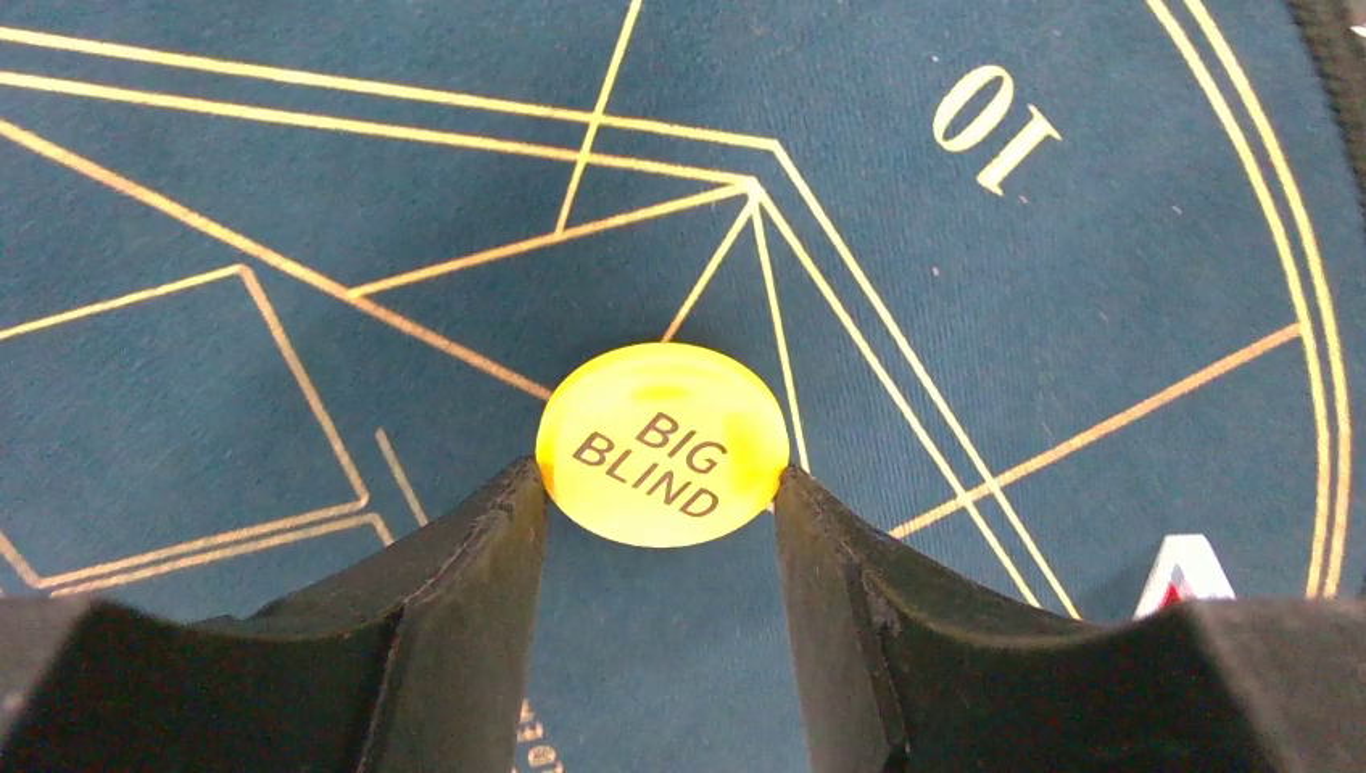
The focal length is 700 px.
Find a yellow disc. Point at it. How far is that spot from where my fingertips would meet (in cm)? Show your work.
Where the fingertips would meet: at (658, 476), depth ≈ 14.9 cm
Yellow disc: at (661, 438), depth ≈ 13.4 cm
Forward = object depth - fingertip depth = 13.4 - 14.9 = -1.5 cm
Right of the fingertips ≈ 0.1 cm
Down from the fingertips ≈ -0.9 cm
Total distance = sqrt(forward^2 + right^2 + down^2) = sqrt((-1.5)^2 + 0.1^2 + (-0.9)^2) = 1.8 cm
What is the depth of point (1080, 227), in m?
0.141
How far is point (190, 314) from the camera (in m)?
0.142
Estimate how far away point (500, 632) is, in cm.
10.8
